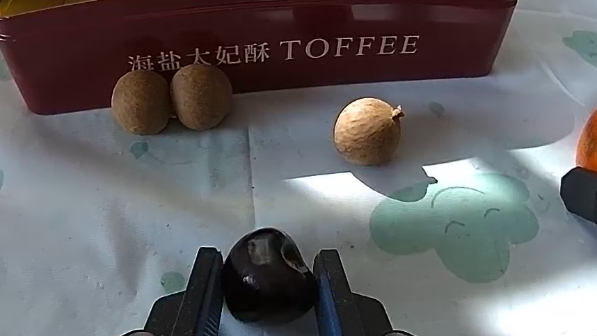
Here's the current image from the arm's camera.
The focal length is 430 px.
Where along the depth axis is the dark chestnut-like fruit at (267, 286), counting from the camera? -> 10.6 cm
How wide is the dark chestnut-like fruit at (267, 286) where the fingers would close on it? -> 2.4 cm
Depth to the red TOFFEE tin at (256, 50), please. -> 16.7 cm
